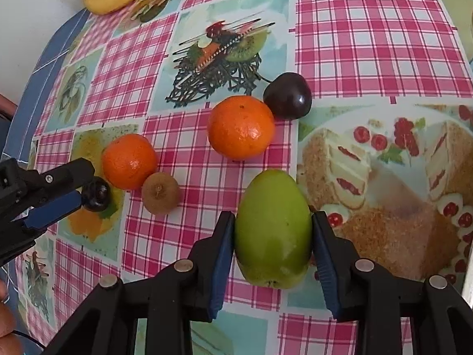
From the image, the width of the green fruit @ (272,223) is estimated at 1.3 inches.
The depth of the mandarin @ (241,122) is 4.8 inches.
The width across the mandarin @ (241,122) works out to 1.4 inches.
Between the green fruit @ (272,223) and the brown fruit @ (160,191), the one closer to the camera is the green fruit.
